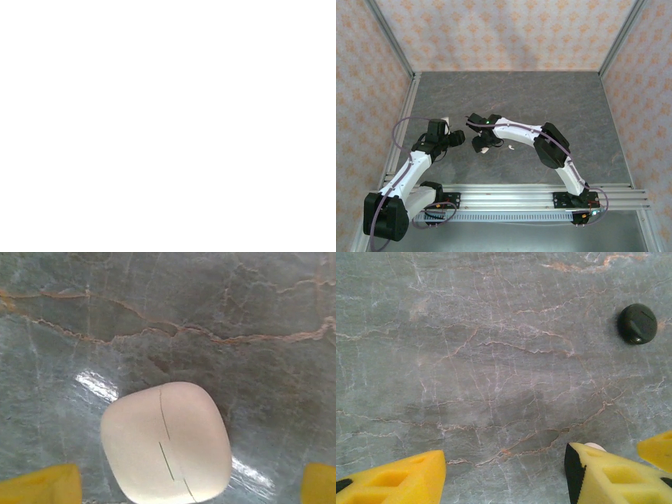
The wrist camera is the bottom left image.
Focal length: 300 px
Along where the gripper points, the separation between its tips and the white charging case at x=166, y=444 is 11 millimeters.
